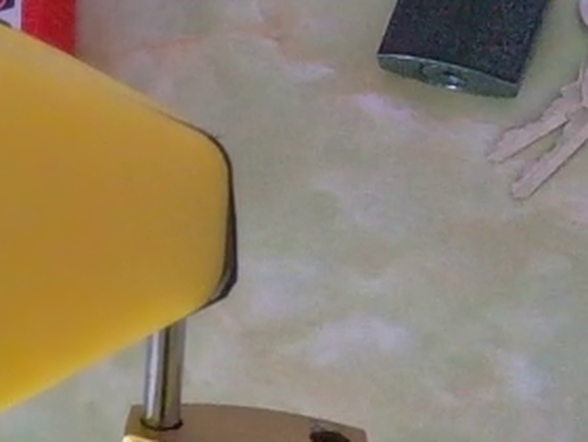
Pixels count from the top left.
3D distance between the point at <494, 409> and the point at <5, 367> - 5.3 inches
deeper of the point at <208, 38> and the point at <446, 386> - The point at <208, 38>
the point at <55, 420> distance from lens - 7.7 inches
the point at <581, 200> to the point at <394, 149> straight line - 1.6 inches
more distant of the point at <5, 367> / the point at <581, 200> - The point at <581, 200>
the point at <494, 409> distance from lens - 6.8 inches
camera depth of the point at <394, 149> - 7.6 inches
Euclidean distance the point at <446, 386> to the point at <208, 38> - 4.2 inches
